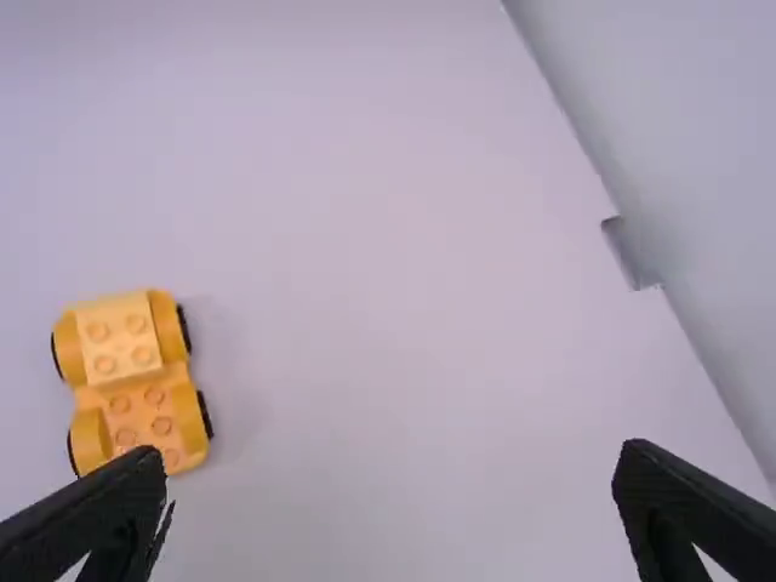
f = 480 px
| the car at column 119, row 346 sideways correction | left by 0.129 meters |
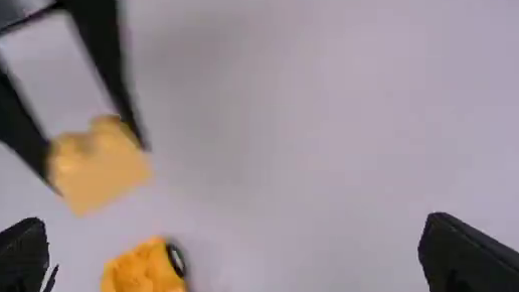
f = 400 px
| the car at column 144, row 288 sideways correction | left by 0.068 meters |
